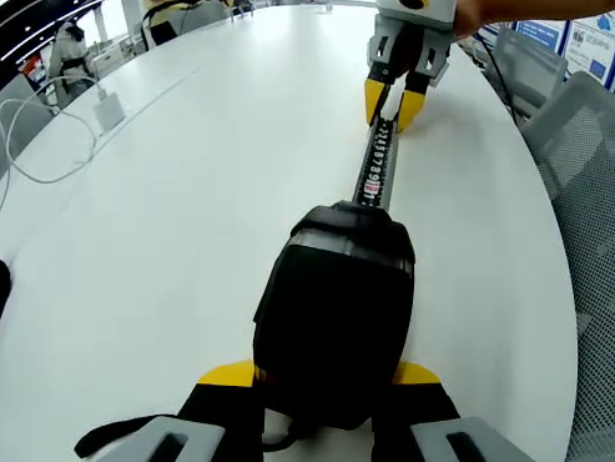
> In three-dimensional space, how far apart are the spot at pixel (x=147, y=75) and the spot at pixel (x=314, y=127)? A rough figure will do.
57 centimeters.
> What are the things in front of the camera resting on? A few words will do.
A white tabletop
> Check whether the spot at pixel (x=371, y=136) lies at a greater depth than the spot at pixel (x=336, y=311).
Yes.
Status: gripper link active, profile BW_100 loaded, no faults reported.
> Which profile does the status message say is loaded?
BW_100
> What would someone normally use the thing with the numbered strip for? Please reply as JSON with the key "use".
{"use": "measuring lengths"}
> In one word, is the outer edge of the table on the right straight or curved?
Curved
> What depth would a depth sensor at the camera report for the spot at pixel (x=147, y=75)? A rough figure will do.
51 centimeters.
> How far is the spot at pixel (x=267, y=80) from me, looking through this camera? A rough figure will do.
37 centimeters.
